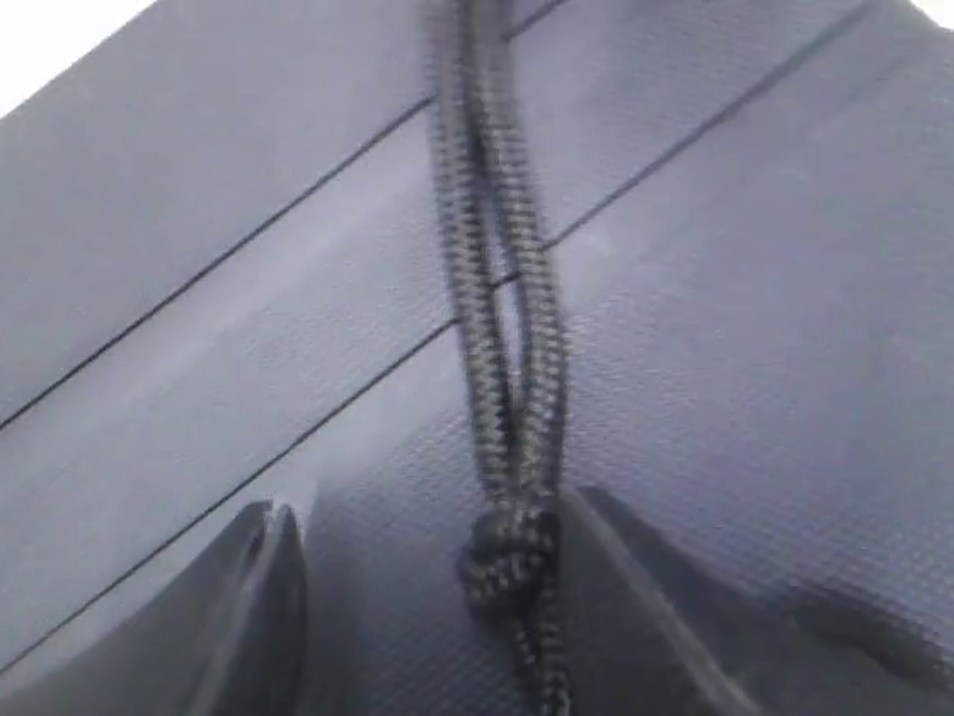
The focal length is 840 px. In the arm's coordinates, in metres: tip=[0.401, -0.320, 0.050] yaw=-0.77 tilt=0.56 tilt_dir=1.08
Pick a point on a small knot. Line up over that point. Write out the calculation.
Small knot: pixel (506, 561)
Spot straight below the gripper: (441, 591)
Error right in the image: about 0.010 m
Error up in the image: about 0.004 m
Image right, in the arm's axes = (cos(yaw), sin(yaw)) = (cos(-0.77), sin(-0.77)) = (0.718, -0.696)
Image up, in the arm's axes = (-sin(yaw), cos(yaw)) = (0.696, 0.718)
Move = error right * image right + error up * image up = 0.010 * (0.718, -0.696) + 0.004 * (0.696, 0.718) = (0.010, -0.004) m
New position = tip + move = (0.401, -0.320) + (0.010, -0.004) = (0.411, -0.324) m
Distance to move = sqrt(0.010^2 + (-0.004)^2) = 0.011 m
Lined up to begin with (within 0.02 m)? 0.011 < 0.02, so yes
